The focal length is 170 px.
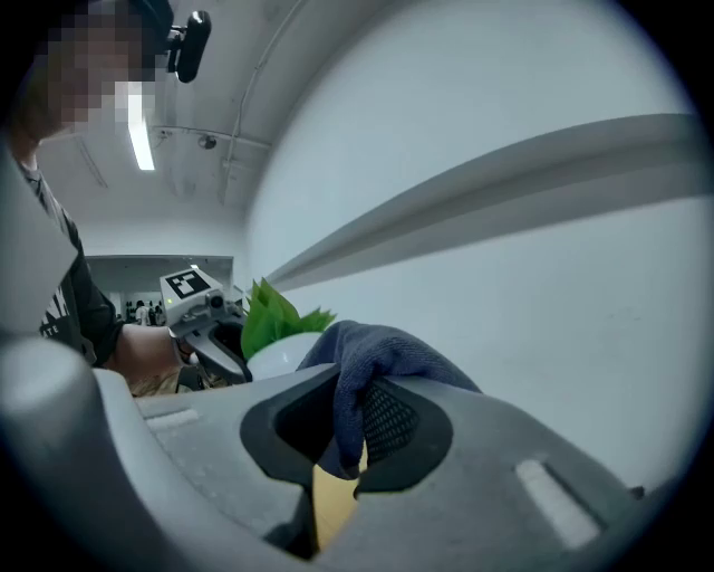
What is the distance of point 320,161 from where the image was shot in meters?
0.76

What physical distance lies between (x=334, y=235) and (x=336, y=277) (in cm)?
28.6

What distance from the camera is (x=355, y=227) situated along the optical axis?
0.65 meters

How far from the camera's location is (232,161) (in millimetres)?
1690

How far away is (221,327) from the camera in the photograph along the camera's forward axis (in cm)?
18.3

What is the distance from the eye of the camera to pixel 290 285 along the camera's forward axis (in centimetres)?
143.4

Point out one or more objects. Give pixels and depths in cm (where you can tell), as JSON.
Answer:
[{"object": "plant", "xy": [279, 315]}, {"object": "white pot", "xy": [279, 355]}, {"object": "dark blue cloth", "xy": [374, 346], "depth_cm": 8.7}]

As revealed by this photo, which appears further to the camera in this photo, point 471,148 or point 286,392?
point 471,148

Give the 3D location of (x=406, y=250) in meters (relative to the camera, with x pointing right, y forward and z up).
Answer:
(0.199, 0.616, 0.117)

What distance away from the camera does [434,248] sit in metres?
0.54

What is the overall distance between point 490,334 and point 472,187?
1.444 feet

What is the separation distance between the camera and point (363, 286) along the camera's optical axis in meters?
0.79

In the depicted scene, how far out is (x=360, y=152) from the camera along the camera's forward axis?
550 mm

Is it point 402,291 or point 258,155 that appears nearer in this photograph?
point 402,291

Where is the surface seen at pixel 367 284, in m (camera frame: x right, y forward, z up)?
(0.062, 0.769, -0.011)

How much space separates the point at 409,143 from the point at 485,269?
43.4cm

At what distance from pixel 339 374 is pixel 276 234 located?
4.511ft

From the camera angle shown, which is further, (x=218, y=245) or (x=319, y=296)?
(x=218, y=245)
